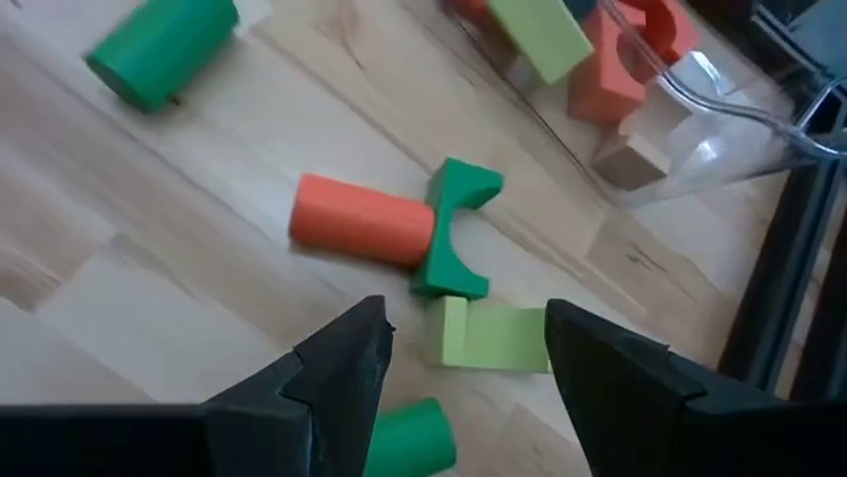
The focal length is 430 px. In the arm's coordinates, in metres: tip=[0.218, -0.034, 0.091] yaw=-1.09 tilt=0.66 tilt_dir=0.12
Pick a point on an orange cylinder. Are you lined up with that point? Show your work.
Orange cylinder: at (354, 220)
Spot straight below the gripper: (397, 331)
Offset right in the picture ≈ -0.025 m
Offset up in the picture ≈ 0.043 m
Picture right, in the arm's axes = (cos(yaw), sin(yaw)) = (cos(-1.09), sin(-1.09)) = (0.462, -0.887)
Picture up, in the arm's axes = (-sin(yaw), cos(yaw)) = (0.887, 0.462)
Move = offset right · picture right + offset up · picture up = -0.025 · (0.462, -0.887) + 0.043 · (0.887, 0.462) = (0.027, 0.042) m
Target = tip + move = (0.218, -0.034) + (0.027, 0.042) = (0.245, 0.008) m
Distance to move = √(0.027² + 0.042²) = 0.050 m
Lined up (within 0.02 m)? 0.050 ≥ 0.02, so no
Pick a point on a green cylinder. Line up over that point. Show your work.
Green cylinder: at (163, 44)
Spot straight below the gripper: (397, 331)
Offset right in the picture ≈ -0.107 m
Offset up in the picture ≈ 0.113 m
Picture right, in the arm's axes = (cos(yaw), sin(yaw)) = (cos(-1.09), sin(-1.09)) = (0.462, -0.887)
Picture up, in the arm's axes = (-sin(yaw), cos(yaw)) = (0.887, 0.462)
Move = offset right · picture right + offset up · picture up = -0.107 · (0.462, -0.887) + 0.113 · (0.887, 0.462) = (0.051, 0.147) m
Target = tip + move = (0.218, -0.034) + (0.051, 0.147) = (0.269, 0.113) m
Distance to move = √(0.051² + 0.147²) = 0.156 m
Lined up before moving (within 0.02 m)? 0.156 ≥ 0.02, so no
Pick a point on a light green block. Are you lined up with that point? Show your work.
Light green block: at (483, 337)
Spot straight below the gripper: (397, 331)
Offset right in the picture ≈ 0.034 m
Offset up in the picture ≈ -0.003 m
Picture right, in the arm's axes = (cos(yaw), sin(yaw)) = (cos(-1.09), sin(-1.09)) = (0.462, -0.887)
Picture up, in the arm's axes = (-sin(yaw), cos(yaw)) = (0.887, 0.462)
Move = offset right · picture right + offset up · picture up = 0.034 · (0.462, -0.887) + (-0.003) · (0.887, 0.462) = (0.013, -0.032) m
Target = tip + move = (0.218, -0.034) + (0.013, -0.032) = (0.231, -0.066) m
Distance to move = √(0.013² + (-0.032)²) = 0.035 m
Lined up (within 0.02 m)? 0.035 ≥ 0.02, so no
